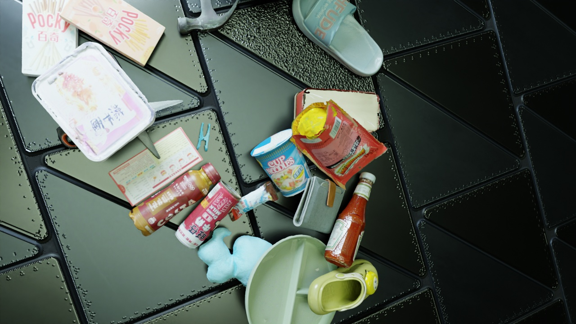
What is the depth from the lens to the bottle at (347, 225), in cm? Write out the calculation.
Edges: (367, 172), (336, 265)
True span across the line of sight ≈ 20.6 cm
Span in the image = √((367 − 336)² + (265 − 172)²) = 98 px
Focal length ≈ 410 px
Distance = focal length × true span ÷ span in the image = 410 × 20.6 ÷ 98 = 86.2 cm
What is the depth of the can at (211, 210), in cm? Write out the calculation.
Edges: (231, 188), (181, 243)
True span across the line of sight ≈ 14.1 cm
Span in the image = √((231 − 181)² + (243 − 188)²) = 74 px
Distance = focal length × true span ÷ span in the image = 410 × 14.1 ÷ 74 = 78.1 cm
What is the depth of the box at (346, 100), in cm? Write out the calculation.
Edges: (294, 105), (379, 113)
True span across the line of sight ≈ 17.6 cm
Span in the image = √((379 − 294)² + (113 − 105)²) = 85 px
Distance = focal length × true span ÷ span in the image = 410 × 17.6 ÷ 85 = 84.9 cm
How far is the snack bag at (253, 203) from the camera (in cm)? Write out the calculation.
Edges: (229, 213), (275, 190)
True span across the line of sight ≈ 10.4 cm
Span in the image = √((275 − 229)² + (213 − 190)²) = 51 px
Distance = focal length × true span ÷ span in the image = 410 × 10.4 ÷ 51 = 83.6 cm
